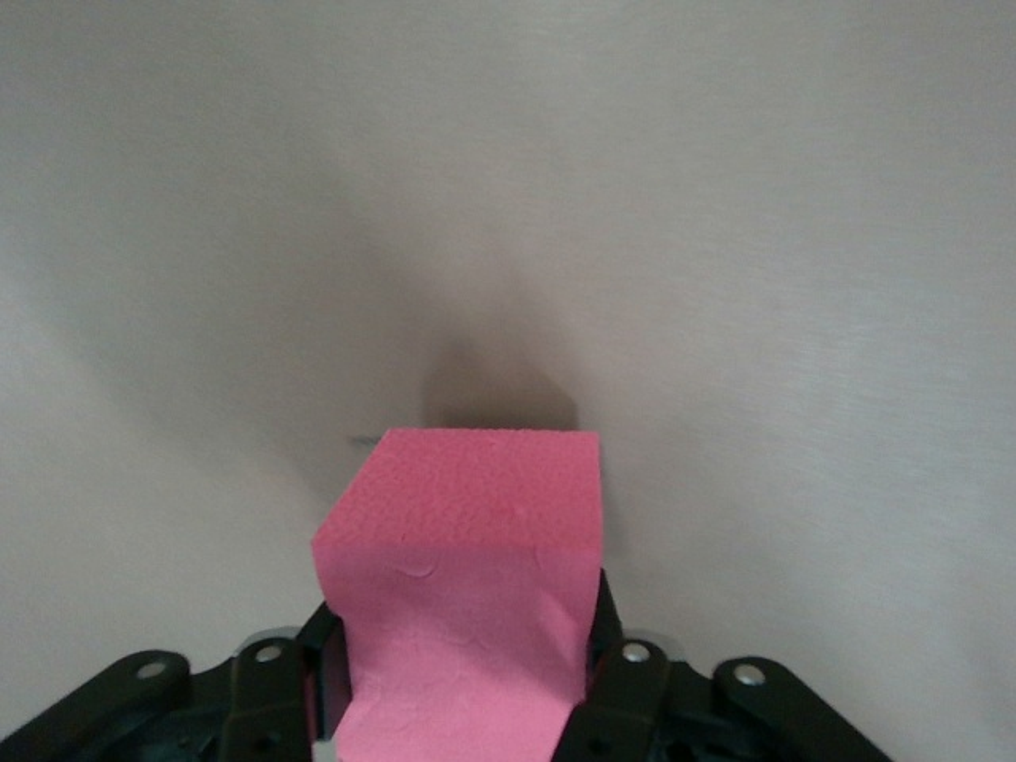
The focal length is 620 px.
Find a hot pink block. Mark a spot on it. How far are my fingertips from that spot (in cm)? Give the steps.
Where the fingertips would meet: pixel (474, 620), depth ≈ 16.4 cm
Hot pink block: pixel (461, 546), depth ≈ 12.0 cm
Ahead = object depth − fingertip depth = 12.0 − 16.4 = -4.4 cm
Right of the fingertips ≈ 0.0 cm
Down from the fingertips ≈ -3.1 cm
Distance = √(ahead² + right² + down²) = √((-4.4)² + 0.0² + (-3.1)²) = 5.4 cm
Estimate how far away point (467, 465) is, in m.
0.147
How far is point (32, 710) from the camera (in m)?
0.242
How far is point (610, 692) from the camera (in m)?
0.099
